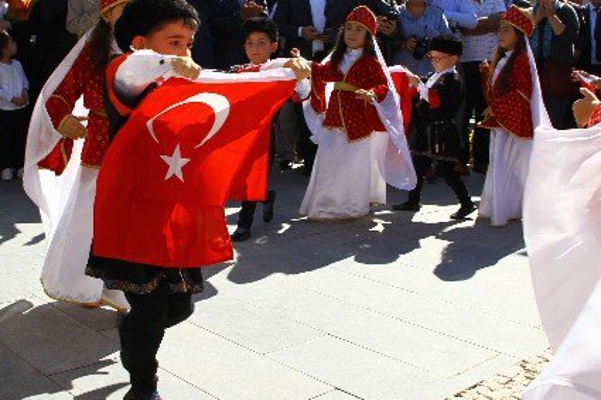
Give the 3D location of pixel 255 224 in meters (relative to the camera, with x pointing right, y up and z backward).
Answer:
(-0.35, -0.19, -6.68)

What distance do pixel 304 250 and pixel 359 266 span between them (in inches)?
19.2

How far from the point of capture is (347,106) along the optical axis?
6.86 meters

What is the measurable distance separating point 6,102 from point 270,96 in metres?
5.27

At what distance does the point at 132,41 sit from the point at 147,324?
1.13 m

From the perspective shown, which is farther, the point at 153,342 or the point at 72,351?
the point at 72,351

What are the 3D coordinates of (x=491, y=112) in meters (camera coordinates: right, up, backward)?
(1.56, 0.72, -7.08)

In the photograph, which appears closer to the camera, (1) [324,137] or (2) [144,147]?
(2) [144,147]

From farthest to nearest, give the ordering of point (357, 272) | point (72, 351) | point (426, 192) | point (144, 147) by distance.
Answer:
point (426, 192) > point (357, 272) > point (72, 351) > point (144, 147)

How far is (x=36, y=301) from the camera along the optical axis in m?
4.60

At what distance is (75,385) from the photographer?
3.60m

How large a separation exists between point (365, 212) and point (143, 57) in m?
4.08

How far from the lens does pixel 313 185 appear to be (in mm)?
6914

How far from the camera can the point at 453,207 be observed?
7.66 m

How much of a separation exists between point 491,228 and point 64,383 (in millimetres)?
4165

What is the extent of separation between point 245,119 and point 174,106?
0.36m

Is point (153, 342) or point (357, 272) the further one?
point (357, 272)

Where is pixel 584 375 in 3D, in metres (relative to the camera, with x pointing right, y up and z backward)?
(0.64, -0.40, -1.98)

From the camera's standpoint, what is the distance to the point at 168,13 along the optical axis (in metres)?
3.35

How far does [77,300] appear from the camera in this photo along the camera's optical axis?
428 centimetres

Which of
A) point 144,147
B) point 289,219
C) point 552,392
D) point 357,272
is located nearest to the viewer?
point 552,392

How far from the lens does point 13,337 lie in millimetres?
4091

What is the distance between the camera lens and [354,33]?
669cm
